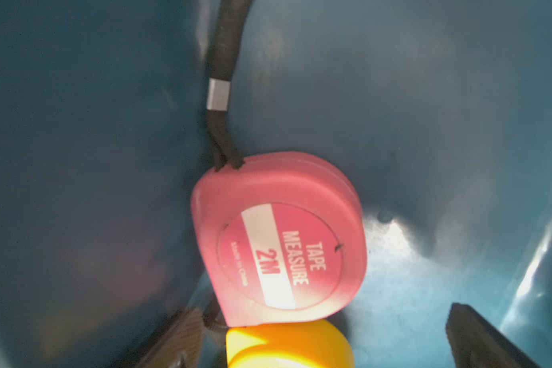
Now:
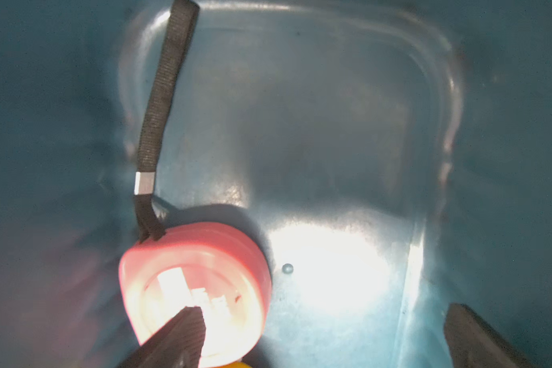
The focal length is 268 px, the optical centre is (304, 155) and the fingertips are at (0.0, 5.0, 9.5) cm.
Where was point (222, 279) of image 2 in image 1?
[321, 223]
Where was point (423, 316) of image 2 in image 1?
[547, 285]
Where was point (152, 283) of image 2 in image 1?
[233, 221]
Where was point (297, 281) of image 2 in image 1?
[394, 232]
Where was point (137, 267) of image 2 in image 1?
[214, 200]
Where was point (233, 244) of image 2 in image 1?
[333, 182]
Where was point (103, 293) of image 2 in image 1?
[172, 230]
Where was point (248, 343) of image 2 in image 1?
[342, 299]
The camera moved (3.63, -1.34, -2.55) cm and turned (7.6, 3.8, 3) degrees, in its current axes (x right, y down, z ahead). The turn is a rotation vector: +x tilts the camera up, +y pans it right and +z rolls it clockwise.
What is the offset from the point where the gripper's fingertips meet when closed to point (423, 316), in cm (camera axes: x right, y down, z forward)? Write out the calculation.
In image 1: (547, 285)
Lens distortion: small
With the camera's turn undone = (547, 285) rotated by (-7.6, -3.8, -3) degrees = (539, 310)
Shift in x = 539 - 423 = 116 px
Pixels from centre = 539 - 304 = 235 px
Depth = (focal length * move right - pixels from centre * move ahead) / shift = (268 * 3.63 - 235 * (-2.55)) / 116 = (972.84 - (-599.25)) / 116 = 1572.09 / 116 = 13.6 cm
Right of the camera: about 5.9 cm
Down from the camera: about 7.7 cm
Offset = (right, down, depth) - fingertips = (5.9, 7.7, 13.6) - (0.0, 5.0, 9.5) = (5.9, 2.7, 4.1) cm
Between the fingers? no
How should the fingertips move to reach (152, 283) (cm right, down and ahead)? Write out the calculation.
In image 1: (233, 221)
Lens distortion: small
With the camera's turn undone = (233, 221) rotated by (-7.6, -3.8, -3) degrees = (215, 266)
Shift in x = 215 - 152 = 63 px
Pixels from centre = 215 - 304 = -89 px
Depth = (focal length * move right - pixels from centre * move ahead) / shift = (268 * 3.63 - (-89) * (-2.55)) / 63 = (972.84 - 226.95) / 63 = 745.89 / 63 = 11.8 cm
Right of the camera: about -6.8 cm
Down from the camera: about 5.3 cm
Offset = (right, down, depth) - fingertips = (-6.8, 5.3, 11.8) - (0.0, 5.0, 9.5) = (-6.8, 0.3, 2.3) cm
Between the fingers? no
